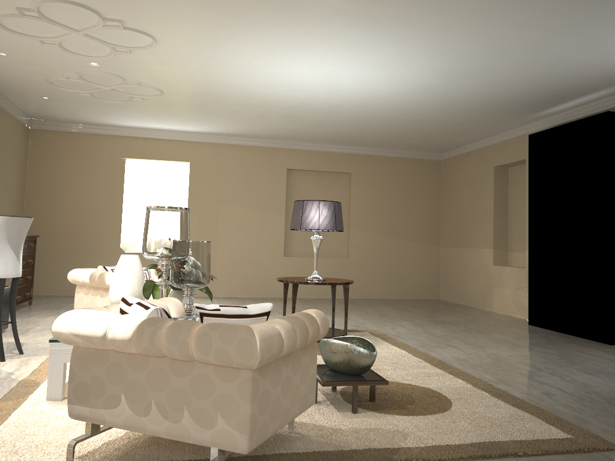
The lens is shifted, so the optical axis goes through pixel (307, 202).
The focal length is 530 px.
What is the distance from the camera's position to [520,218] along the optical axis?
22.8ft

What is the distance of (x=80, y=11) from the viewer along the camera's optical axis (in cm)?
369

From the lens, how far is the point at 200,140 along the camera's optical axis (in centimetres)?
779

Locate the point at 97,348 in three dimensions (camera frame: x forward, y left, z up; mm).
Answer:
(1883, 743, -519)

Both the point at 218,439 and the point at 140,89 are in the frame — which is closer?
the point at 218,439

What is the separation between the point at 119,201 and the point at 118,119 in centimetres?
118

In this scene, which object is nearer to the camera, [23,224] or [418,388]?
[418,388]

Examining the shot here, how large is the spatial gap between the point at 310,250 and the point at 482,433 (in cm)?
596

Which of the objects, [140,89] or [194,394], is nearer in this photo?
[194,394]

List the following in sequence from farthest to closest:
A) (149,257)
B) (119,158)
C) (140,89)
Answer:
(119,158) > (140,89) > (149,257)

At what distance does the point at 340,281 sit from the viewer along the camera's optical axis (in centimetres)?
448

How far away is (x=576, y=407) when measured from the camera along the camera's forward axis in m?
2.82

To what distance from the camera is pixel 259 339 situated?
1.63 meters

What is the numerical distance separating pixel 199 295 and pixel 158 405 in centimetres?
602

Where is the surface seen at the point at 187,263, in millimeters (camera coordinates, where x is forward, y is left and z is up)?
(3039, 685, -350)

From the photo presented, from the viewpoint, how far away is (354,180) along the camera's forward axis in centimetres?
832

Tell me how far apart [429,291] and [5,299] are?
6.08 m

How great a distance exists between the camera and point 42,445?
2046 mm

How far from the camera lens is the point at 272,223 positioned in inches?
314

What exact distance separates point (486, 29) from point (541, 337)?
3.00 meters

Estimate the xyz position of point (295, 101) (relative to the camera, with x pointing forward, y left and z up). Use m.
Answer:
(5.82, 0.13, 1.10)

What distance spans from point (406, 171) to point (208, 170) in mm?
3119

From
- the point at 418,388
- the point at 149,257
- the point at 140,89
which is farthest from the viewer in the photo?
the point at 140,89
